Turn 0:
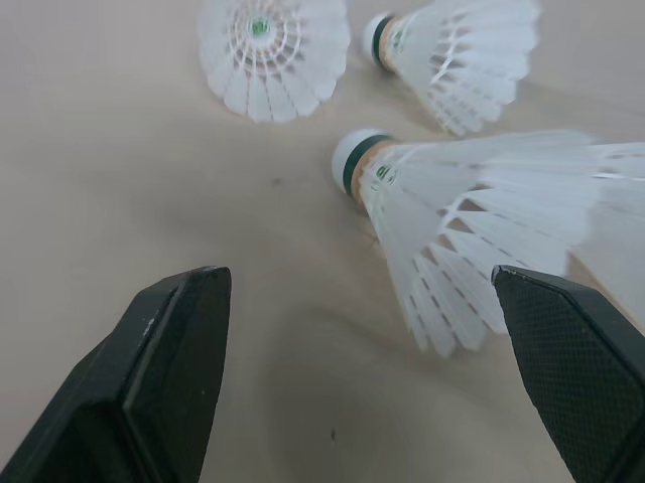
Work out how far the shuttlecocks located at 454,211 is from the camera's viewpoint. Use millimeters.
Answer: 114
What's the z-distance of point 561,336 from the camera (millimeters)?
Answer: 72
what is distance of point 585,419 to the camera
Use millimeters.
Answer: 68
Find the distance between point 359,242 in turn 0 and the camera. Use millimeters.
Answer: 132
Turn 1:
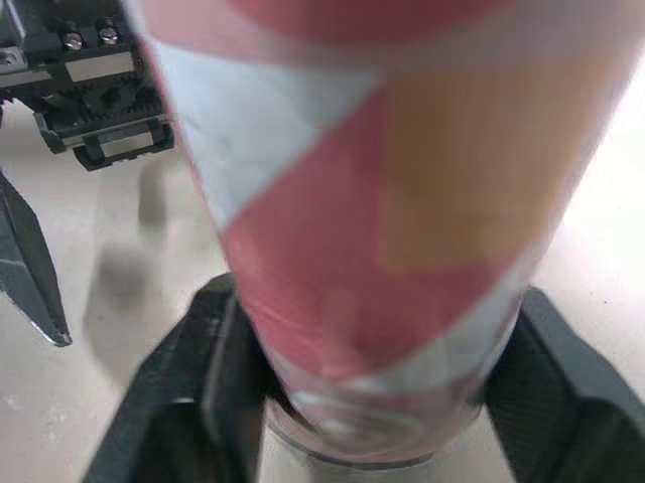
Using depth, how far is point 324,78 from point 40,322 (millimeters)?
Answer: 96
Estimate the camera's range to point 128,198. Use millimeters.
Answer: 161
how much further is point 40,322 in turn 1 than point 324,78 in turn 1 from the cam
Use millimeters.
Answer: 55
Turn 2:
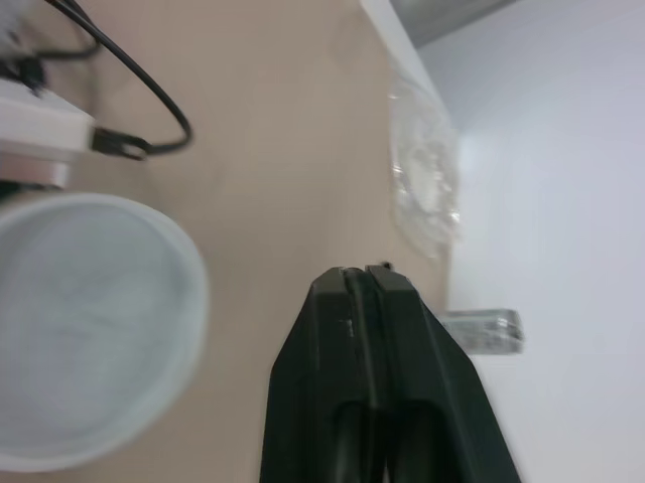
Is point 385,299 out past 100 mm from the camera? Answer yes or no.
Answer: No.
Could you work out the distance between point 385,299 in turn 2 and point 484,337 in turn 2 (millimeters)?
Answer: 443
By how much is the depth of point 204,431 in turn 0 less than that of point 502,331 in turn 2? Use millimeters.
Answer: 379
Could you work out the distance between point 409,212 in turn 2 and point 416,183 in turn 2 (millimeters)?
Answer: 62
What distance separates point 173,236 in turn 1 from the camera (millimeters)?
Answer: 149
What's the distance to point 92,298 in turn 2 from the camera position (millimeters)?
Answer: 141
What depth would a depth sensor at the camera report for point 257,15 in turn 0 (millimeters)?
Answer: 204
